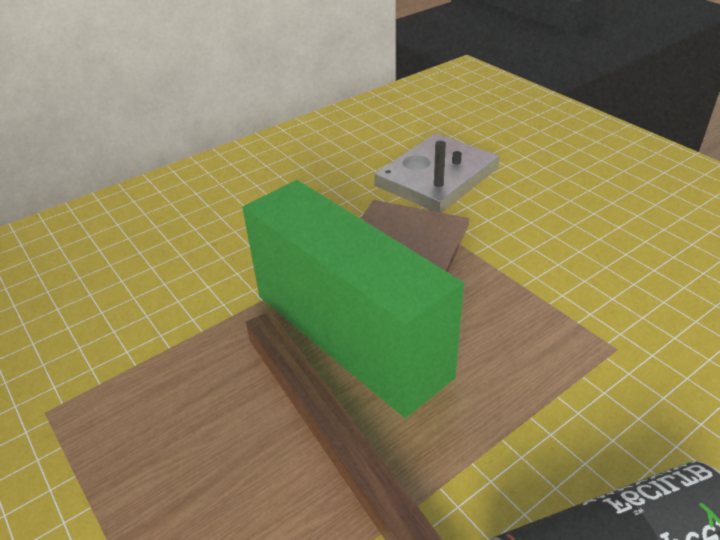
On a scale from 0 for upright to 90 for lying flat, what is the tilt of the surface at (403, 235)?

90°.

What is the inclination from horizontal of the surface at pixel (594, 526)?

11°.

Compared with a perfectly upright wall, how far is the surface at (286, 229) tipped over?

89°.

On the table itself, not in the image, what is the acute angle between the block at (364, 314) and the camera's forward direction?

40°.

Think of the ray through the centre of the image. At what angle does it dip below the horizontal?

41°.

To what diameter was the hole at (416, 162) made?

2.9cm.

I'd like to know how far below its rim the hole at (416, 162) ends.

0.7cm.

